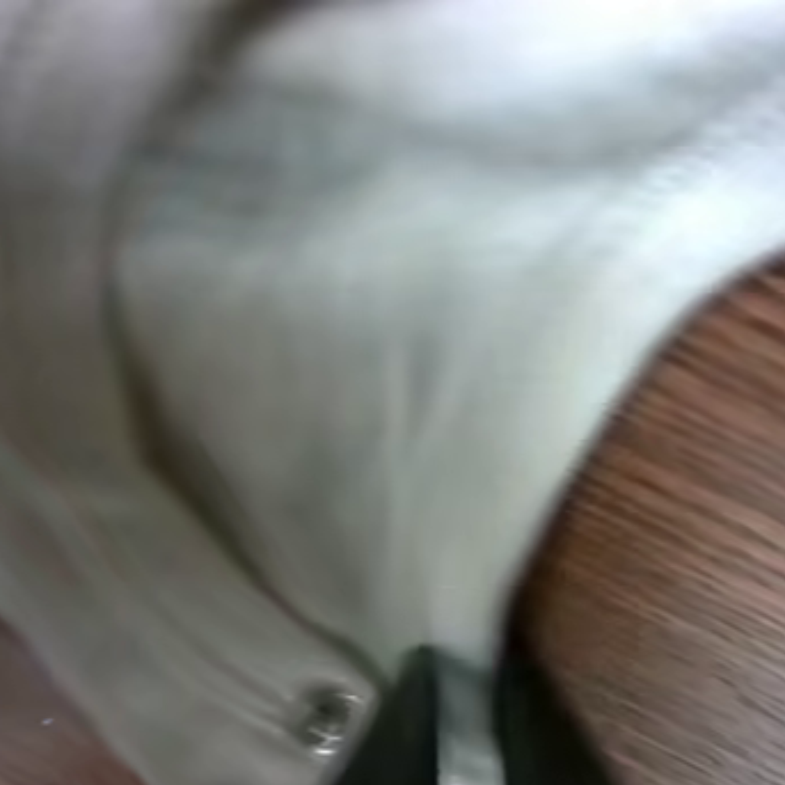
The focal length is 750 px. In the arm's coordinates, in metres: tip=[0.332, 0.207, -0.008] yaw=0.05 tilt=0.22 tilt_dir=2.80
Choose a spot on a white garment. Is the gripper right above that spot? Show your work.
White garment: at (312, 250)
Going straight down, the gripper lands at: (483, 681)
Gap right in the picture ≈ -0.020 m
Gap up in the picture ≈ 0.053 m
Picture right, in the arm's axes = (cos(yaw), sin(yaw)) = (cos(0.05), sin(0.05)) = (0.999, 0.050)
Picture up, in the arm's axes = (-sin(yaw), cos(yaw)) = (-0.050, 0.999)
Move = gap right × picture right + gap up × picture up = -0.020 × (0.999, 0.050) + 0.053 × (-0.050, 0.999) = (-0.023, 0.052) m
Target = tip + move = (0.332, 0.207) + (-0.023, 0.052) = (0.309, 0.259) m
Distance to move = √((-0.023)² + 0.052²) = 0.057 m
Lined up (within 0.02 m)? 0.057 ≥ 0.02, so no
